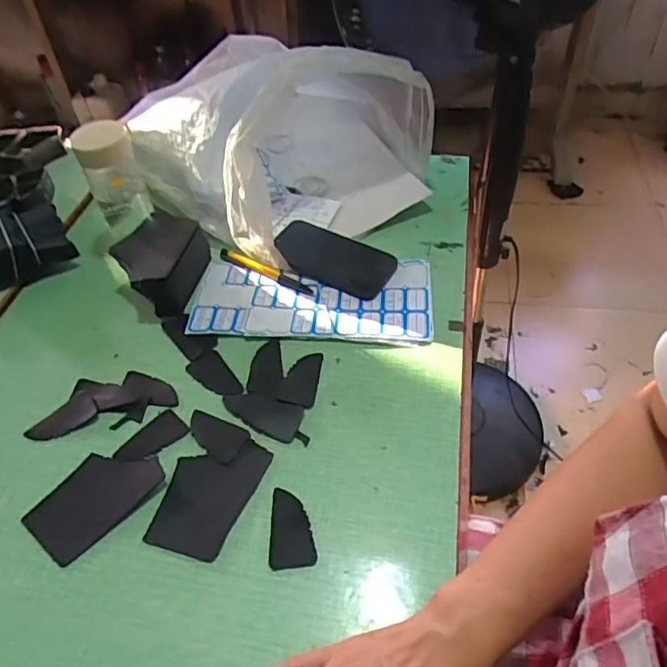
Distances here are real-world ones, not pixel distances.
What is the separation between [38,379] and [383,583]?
39.7cm

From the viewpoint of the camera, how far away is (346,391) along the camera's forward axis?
0.536 meters

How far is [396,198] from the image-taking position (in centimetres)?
71.3

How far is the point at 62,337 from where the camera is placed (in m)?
0.608

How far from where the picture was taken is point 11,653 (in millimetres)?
405

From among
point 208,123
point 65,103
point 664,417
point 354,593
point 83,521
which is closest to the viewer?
point 664,417

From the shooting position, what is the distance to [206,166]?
0.632 metres

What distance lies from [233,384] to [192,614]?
20.8 centimetres

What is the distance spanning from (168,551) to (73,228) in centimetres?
49.8

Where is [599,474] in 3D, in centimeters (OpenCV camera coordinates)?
(17.8, 9.4, 37.3)

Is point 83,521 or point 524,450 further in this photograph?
point 524,450

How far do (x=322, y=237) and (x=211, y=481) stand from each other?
32.7 centimetres

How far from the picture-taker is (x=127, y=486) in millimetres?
483

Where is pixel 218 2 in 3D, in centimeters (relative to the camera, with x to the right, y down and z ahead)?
(-35.2, -101.3, 170.2)

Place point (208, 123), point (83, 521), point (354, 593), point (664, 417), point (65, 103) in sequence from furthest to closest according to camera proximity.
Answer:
point (65, 103) > point (208, 123) > point (83, 521) > point (354, 593) > point (664, 417)

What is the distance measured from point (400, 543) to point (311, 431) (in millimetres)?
128

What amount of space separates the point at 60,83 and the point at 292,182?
170.3 cm

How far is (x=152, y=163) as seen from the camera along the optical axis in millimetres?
684

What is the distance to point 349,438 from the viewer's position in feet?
1.653

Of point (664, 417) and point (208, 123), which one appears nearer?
point (664, 417)

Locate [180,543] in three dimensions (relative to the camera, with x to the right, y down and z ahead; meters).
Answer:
(-0.124, 0.170, 0.451)

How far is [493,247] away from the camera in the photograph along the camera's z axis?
94.1cm

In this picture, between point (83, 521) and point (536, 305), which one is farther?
point (536, 305)
